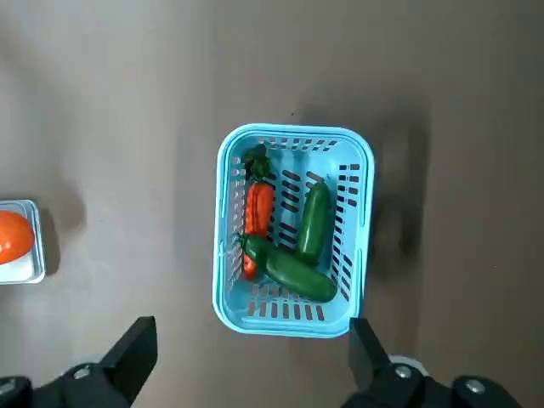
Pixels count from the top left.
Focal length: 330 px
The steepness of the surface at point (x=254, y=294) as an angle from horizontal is 86°.
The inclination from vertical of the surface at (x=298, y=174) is 89°.
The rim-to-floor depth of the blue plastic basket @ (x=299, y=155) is 159 millimeters.
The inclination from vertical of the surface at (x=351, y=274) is 5°.
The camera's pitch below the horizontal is 84°.
